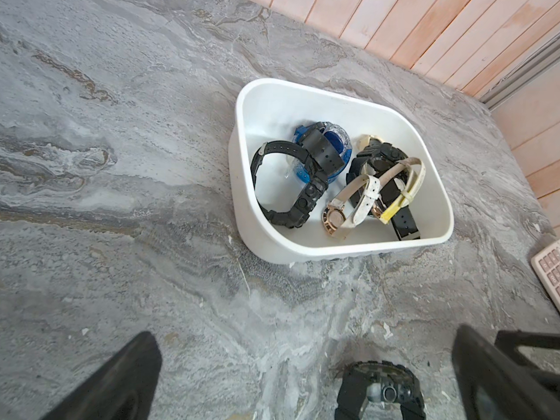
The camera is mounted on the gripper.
Suppose a sheet of paper hides the photo's right half. Would most of the chunky black watch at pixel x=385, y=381 be hidden?
Answer: yes
Would you disagree or agree with calling it a mistake to say the chunky black watch is right of the gripper from the camera's view?
Answer: disagree
